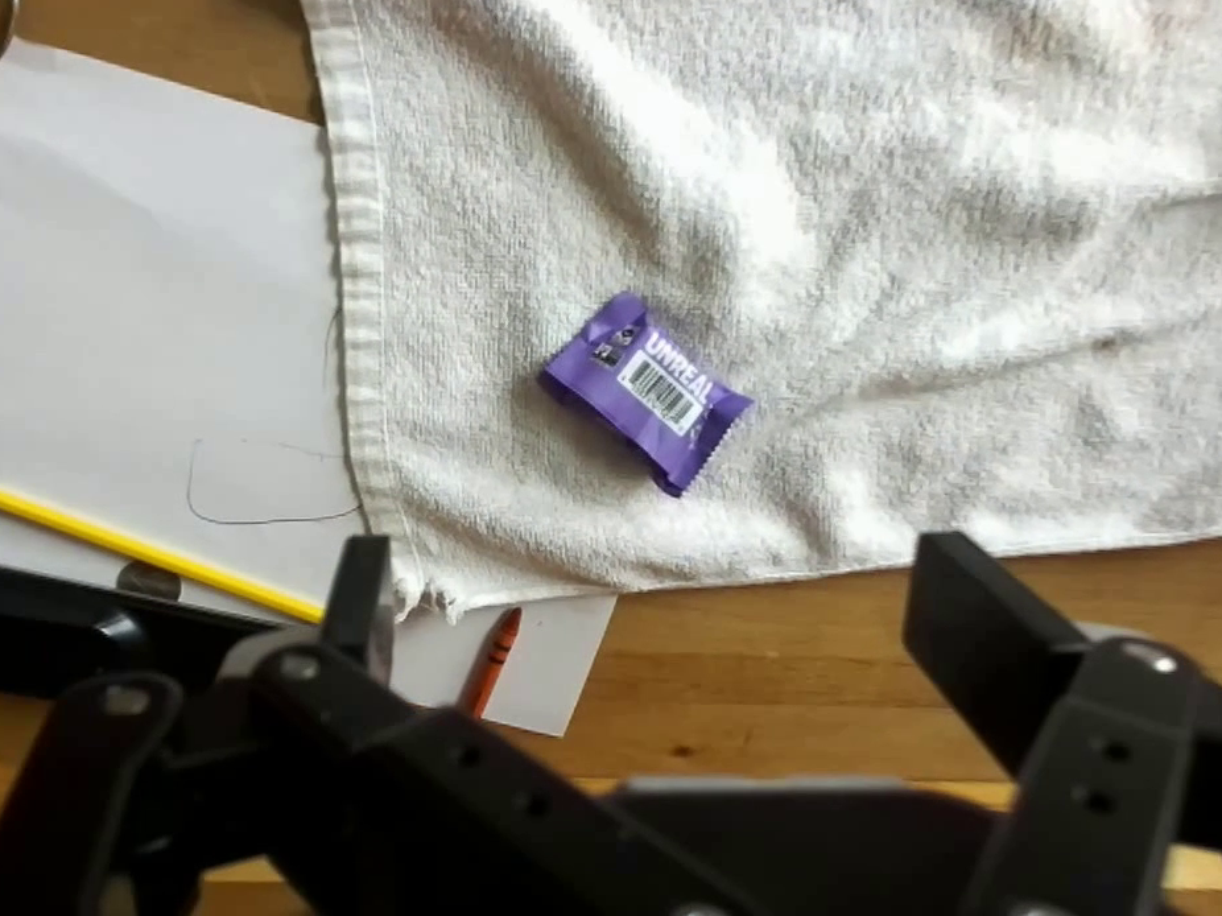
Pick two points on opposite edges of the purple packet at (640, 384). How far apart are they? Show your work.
Physical span ≈ 6.6 cm
Edges: (579, 333), (714, 447)
Apparent span = √((714 − 579)² + (447 − 333)²) = 177 px
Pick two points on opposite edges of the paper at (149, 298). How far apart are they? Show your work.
Physical span ≈ 19.0 cm
Edges: (125, 585), (168, 84)
Apparent span = √((168 − 125)² + (585 − 84)²) = 503 px
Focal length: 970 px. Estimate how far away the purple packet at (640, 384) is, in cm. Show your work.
Distance from the camera = focal length × physical span ÷ apparent span = 970 × 6.6 ÷ 177 = 36.2 cm
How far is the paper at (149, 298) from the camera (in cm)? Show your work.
Distance from the camera = focal length × physical span ÷ apparent span = 970 × 19.0 ÷ 503 = 36.6 cm
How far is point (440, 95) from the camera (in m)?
0.326
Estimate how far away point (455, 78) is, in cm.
32.4
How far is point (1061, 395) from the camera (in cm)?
37.8
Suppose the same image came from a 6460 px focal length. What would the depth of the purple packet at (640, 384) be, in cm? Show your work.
Distance from the camera = focal length × physical span ÷ apparent span = 6460 × 6.6 ÷ 177 = 240.9 cm
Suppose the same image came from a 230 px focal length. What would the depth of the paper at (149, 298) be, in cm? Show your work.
Distance from the camera = focal length × physical span ÷ apparent span = 230 × 19.0 ÷ 503 = 8.7 cm
